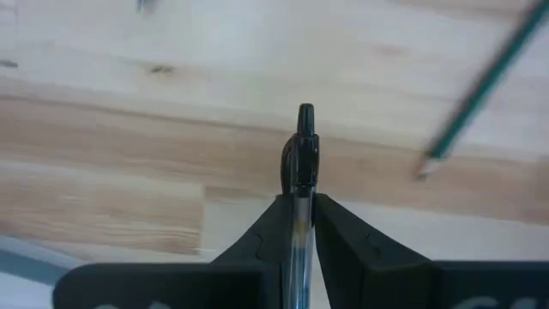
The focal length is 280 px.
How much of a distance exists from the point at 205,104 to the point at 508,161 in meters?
0.180

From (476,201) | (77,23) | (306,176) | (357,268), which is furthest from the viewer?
(476,201)

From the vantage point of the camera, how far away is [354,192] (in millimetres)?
163

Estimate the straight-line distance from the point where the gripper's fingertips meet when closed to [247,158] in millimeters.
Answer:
56

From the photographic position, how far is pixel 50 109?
14.6 centimetres

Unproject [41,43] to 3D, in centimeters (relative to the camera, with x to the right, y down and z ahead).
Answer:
(-11.9, -5.7, 14.0)

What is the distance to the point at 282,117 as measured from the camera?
153mm

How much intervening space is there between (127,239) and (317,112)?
0.132m

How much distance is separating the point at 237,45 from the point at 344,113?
6.8cm

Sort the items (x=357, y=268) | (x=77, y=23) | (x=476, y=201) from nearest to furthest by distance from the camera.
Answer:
(x=357, y=268) → (x=77, y=23) → (x=476, y=201)

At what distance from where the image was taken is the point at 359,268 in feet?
0.199

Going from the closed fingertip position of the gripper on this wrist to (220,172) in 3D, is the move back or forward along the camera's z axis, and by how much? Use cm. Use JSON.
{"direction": "forward", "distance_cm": 4.7}

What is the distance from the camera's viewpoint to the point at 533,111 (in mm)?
159

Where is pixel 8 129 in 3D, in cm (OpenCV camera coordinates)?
(-14.3, -1.4, 14.7)

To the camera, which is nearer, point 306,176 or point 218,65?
point 306,176

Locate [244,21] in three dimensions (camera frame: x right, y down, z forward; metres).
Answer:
(-0.016, -0.069, 0.143)

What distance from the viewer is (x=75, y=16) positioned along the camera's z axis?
0.139 m

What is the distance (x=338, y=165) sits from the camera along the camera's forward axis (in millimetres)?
159

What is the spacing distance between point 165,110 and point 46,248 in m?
0.109

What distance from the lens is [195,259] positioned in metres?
0.166

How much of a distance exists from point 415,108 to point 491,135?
0.049 m

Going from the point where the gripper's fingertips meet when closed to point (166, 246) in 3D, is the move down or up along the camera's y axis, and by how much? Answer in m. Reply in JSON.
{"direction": "down", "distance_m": 0.035}

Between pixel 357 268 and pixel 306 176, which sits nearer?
pixel 357 268

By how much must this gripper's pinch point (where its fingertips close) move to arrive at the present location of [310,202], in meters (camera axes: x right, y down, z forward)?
(0.004, 0.000, 0.002)

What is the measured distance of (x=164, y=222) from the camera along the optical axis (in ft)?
0.526

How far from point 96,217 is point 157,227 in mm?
35

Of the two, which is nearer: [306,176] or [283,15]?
[306,176]
